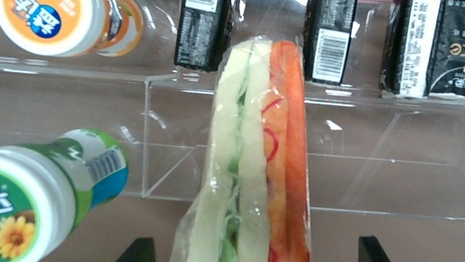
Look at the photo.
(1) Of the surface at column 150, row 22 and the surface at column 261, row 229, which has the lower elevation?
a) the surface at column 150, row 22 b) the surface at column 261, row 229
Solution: a)
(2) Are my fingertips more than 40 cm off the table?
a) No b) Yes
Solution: a)
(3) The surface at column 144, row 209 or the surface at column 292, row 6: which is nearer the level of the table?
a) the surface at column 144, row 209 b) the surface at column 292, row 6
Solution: a)
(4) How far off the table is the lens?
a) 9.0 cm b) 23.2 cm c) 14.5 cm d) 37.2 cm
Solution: d)
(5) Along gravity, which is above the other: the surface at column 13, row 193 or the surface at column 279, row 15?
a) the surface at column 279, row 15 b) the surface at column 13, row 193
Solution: b)
